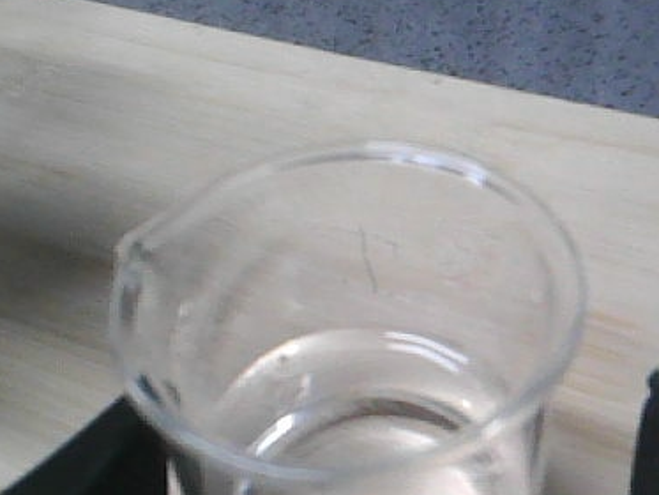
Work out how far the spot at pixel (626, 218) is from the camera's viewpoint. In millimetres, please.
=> 182 mm
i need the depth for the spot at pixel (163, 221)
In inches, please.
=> 7.6 in
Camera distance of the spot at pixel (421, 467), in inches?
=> 4.4 in
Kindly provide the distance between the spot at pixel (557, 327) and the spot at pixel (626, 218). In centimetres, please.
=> 3.7 cm
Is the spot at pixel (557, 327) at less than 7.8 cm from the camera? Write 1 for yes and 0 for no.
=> 0
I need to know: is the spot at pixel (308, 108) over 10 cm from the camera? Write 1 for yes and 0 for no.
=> 1
